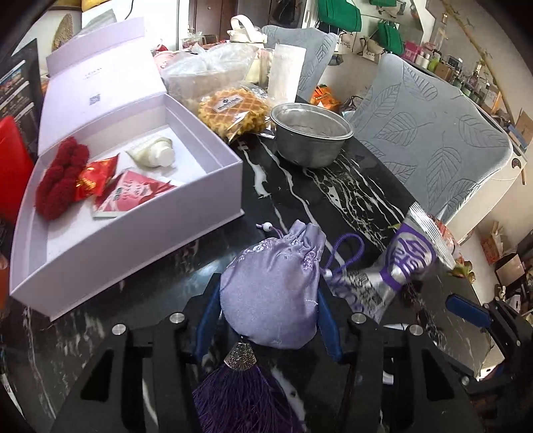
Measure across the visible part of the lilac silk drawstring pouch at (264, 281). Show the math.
True size ≈ 5.1 cm
Edge pixels: (221, 277), (317, 287)
Apparent size = √((317 - 221)² + (287 - 277)²) = 97 px
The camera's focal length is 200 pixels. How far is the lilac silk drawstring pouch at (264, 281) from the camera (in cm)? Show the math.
Depth = focal length × true size / apparent size = 200 × 5.1 / 97 = 10.5 cm
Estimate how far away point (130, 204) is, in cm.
15.9
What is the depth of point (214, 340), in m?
0.118
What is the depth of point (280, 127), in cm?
19.3
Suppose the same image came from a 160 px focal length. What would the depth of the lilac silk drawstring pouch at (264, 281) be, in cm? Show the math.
Depth = focal length × true size / apparent size = 160 × 5.1 / 97 = 8.4 cm
